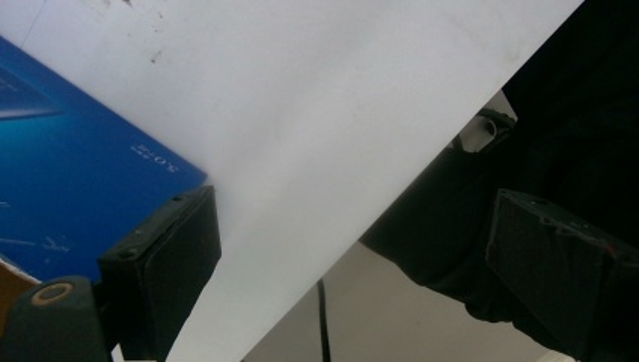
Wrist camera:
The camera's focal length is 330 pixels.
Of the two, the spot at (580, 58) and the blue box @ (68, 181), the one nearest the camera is the blue box @ (68, 181).
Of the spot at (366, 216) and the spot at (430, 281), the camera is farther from the spot at (430, 281).
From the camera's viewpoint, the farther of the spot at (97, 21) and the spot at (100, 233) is the spot at (97, 21).
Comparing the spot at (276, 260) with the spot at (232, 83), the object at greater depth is the spot at (276, 260).
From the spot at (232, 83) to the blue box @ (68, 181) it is 13.1cm.
